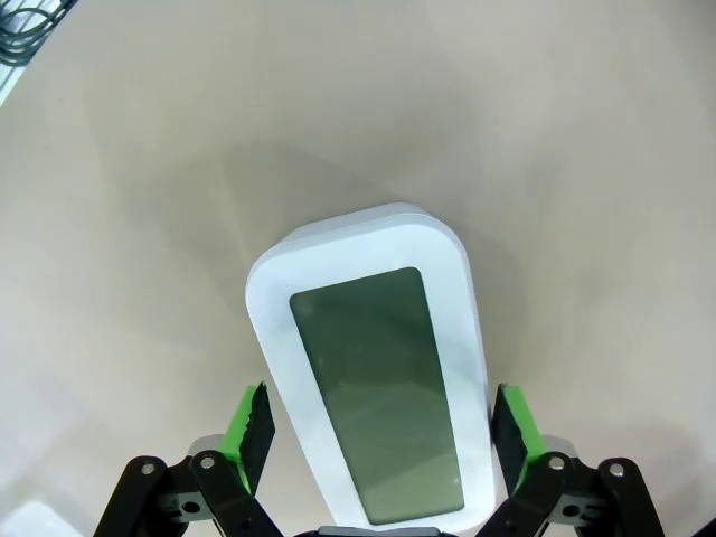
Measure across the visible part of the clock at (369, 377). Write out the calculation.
Physical span ~ 6.1 cm
Edges: (280, 394), (483, 356)
Span in pixels = sqrt((483 - 280)**2 + (394 - 356)**2) = 207 px
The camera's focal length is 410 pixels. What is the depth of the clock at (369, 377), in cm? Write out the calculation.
Depth = focal length * physical span / span in pixels = 410 * 6.1 / 207 = 12.1 cm
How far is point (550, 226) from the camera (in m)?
0.14
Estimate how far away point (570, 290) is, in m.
0.14
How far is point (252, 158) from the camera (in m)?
0.14
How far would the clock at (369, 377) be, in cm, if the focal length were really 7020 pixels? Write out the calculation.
Depth = focal length * physical span / span in pixels = 7020 * 6.1 / 207 = 206.9 cm
